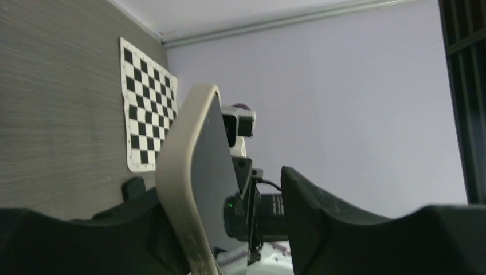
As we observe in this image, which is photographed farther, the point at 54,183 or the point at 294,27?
the point at 294,27

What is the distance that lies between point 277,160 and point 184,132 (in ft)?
2.617

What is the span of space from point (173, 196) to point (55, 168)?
0.415 meters

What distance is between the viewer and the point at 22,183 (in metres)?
0.336

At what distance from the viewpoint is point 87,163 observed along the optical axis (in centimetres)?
45.6

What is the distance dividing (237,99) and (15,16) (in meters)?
0.616

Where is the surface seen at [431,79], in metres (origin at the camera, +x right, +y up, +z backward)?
(0.612, 0.191, -0.796)

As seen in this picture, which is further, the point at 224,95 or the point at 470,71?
the point at 470,71

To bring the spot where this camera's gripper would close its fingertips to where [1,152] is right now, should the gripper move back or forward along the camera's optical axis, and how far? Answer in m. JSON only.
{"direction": "forward", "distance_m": 0.167}

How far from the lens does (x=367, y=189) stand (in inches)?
32.44

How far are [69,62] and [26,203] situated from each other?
0.824 ft

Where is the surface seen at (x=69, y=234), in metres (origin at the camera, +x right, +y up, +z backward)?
(-0.031, -0.017, -0.044)

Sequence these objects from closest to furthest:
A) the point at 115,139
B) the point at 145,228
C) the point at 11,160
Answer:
the point at 145,228, the point at 11,160, the point at 115,139

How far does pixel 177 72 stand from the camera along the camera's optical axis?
92.3 centimetres

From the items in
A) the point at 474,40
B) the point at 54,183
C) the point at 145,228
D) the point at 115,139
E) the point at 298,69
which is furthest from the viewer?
the point at 474,40

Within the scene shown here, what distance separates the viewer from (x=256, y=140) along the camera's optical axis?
879 millimetres

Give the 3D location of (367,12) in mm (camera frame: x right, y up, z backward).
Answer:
(419, 423, -824)

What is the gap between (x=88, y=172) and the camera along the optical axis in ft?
1.488

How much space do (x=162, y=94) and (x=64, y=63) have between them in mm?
375

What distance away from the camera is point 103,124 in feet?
1.680

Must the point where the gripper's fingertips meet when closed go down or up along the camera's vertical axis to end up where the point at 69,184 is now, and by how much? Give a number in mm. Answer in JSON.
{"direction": "down", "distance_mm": 60}

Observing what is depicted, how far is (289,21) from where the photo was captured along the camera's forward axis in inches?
33.40

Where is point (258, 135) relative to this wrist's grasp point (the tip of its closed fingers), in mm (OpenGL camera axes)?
(57, 25, -729)

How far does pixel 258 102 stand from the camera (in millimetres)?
879

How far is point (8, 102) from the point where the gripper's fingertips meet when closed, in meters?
0.371

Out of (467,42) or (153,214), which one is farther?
(467,42)

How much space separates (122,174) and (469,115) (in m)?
2.853
